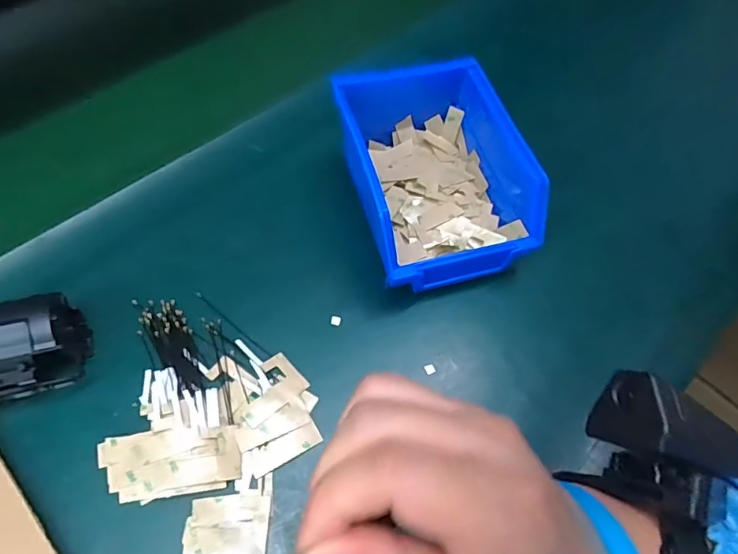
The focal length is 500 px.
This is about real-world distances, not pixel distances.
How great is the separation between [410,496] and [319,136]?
30.4 centimetres

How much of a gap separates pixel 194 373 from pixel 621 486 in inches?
9.06

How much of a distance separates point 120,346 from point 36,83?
38.4 cm

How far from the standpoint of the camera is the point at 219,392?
11.61 inches

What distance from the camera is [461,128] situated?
0.38 metres

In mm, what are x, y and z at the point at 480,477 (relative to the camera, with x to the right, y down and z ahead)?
(31, 56, 139)

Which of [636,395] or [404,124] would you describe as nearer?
[636,395]

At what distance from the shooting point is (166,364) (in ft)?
0.98

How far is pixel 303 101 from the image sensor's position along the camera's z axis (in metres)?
0.40

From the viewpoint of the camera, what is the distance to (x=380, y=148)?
15.39 inches

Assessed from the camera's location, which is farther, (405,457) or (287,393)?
(287,393)

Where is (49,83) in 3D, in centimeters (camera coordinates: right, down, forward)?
(-34.3, -20.8, 53.6)

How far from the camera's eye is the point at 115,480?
269 mm

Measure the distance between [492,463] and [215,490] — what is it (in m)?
0.18

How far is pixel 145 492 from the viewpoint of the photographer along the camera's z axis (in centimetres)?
26.5

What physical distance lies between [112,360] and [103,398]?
23mm

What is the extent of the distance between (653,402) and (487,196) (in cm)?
20.6

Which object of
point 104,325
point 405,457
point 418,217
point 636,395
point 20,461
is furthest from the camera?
point 418,217

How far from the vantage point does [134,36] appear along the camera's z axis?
22.80 inches

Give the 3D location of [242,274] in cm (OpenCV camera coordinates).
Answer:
(-8.5, -0.2, 33.8)

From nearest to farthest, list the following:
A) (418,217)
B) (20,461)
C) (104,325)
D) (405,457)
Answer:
1. (405,457)
2. (20,461)
3. (104,325)
4. (418,217)

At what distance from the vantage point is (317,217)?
0.36m

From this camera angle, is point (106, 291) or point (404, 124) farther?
point (404, 124)
